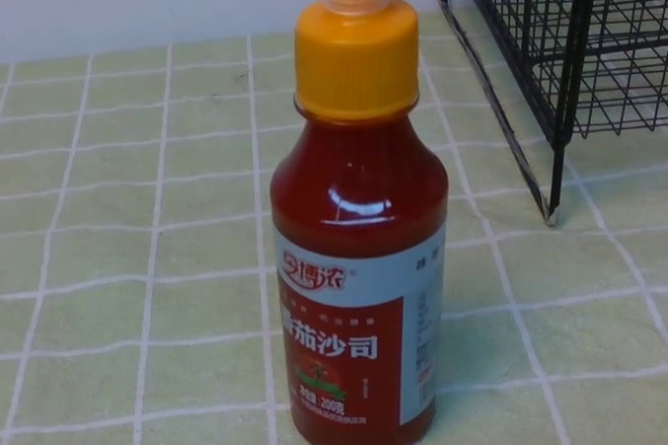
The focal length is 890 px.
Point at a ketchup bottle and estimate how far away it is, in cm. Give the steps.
Position in the image: (360, 186)
Endpoints: (273, 213), (445, 213)
Apparent size = 445 - 273 = 172 px
Actual size ≈ 4.7 cm
Distance = focal length · actual size / apparent size = 890 · 4.7 / 172 = 24.3 cm
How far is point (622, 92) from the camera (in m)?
0.45
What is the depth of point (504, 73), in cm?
47.6
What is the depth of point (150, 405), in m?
0.32
